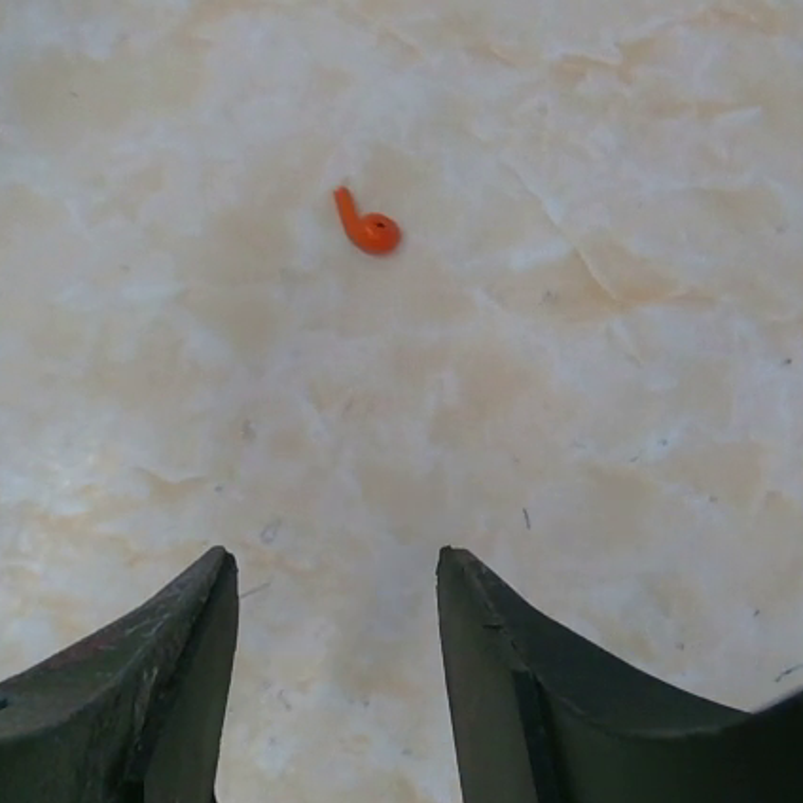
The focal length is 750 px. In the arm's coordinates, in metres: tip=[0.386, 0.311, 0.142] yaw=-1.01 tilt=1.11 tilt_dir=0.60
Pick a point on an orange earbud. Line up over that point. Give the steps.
Orange earbud: at (375, 235)
Going straight down, the gripper lands at: (368, 595)
Gap right in the picture: about 0.003 m
Gap up in the picture: about 0.132 m
Picture right, in the arm's axes = (cos(yaw), sin(yaw)) = (cos(-1.01), sin(-1.01)) = (0.532, -0.847)
Picture up, in the arm's axes = (-sin(yaw), cos(yaw)) = (0.847, 0.532)
Move = gap right * picture right + gap up * picture up = 0.003 * (0.532, -0.847) + 0.132 * (0.847, 0.532) = (0.113, 0.068) m
New position = tip + move = (0.386, 0.311) + (0.113, 0.068) = (0.499, 0.379) m
Distance to move = sqrt(0.113^2 + 0.068^2) = 0.132 m
Lined up before moving (within 0.02 m)? 0.132 >= 0.02, so no
